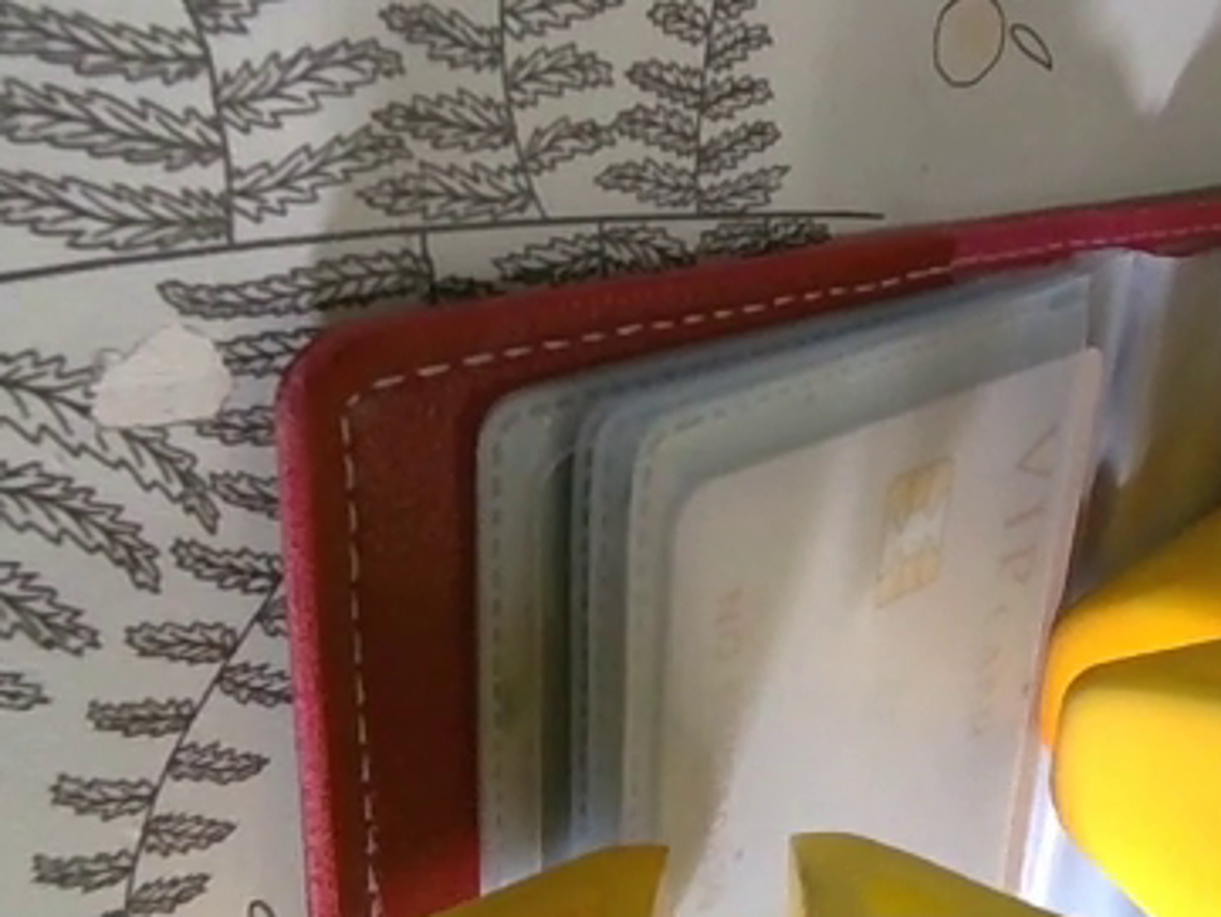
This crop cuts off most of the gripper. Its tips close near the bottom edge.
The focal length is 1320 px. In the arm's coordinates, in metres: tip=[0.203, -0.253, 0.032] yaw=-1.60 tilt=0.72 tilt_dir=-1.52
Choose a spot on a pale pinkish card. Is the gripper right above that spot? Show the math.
Pale pinkish card: at (870, 587)
Spot straight below the gripper: (674, 856)
Offset right in the picture ≈ 0.022 m
Offset up in the picture ≈ 0.015 m
Picture right, in the arm's axes = (cos(yaw), sin(yaw)) = (cos(-1.60), sin(-1.60)) = (-0.029, -1.000)
Picture up, in the arm's axes = (-sin(yaw), cos(yaw)) = (1.000, -0.029)
Move = offset right × picture right + offset up × picture up = 0.022 × (-0.029, -1.000) + 0.015 × (1.000, -0.029) = (0.014, -0.022) m
Goal = tip + move = (0.203, -0.253) + (0.014, -0.022) = (0.217, -0.275) m
Distance to move = √(0.014² + (-0.022)²) = 0.026 m
Lined up (within 0.02 m)? 0.026 ≥ 0.02, so no
